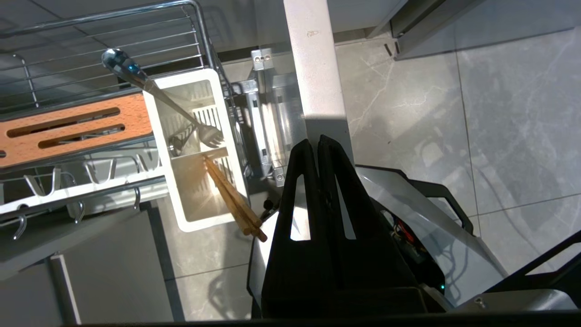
Is the point at column 218, row 274 less than 2 m away from where the picture was taken? Answer yes or no.
Yes
Next: the point at column 50, row 263 or the point at column 198, row 276, which is closer to the camera?
The point at column 50, row 263
Say whether the point at column 221, row 303 sits closer to the lens than the point at column 455, row 14 does. Answer yes or no.
No
Calculate the distance from the point at column 218, row 274 to the point at column 455, row 14.
Roughly 0.961 m
What's the camera depth reading for the point at column 472, row 205?
Roughly 0.987 m
How far is the point at column 526, row 131 from where the picture was taken?
Roughly 0.977 m
The point at column 221, row 303 from the point at column 50, row 263, distance?
Roughly 0.643 m
Any idea how far the point at column 198, row 276 is from the point at column 472, row 205?
Roughly 0.943 m
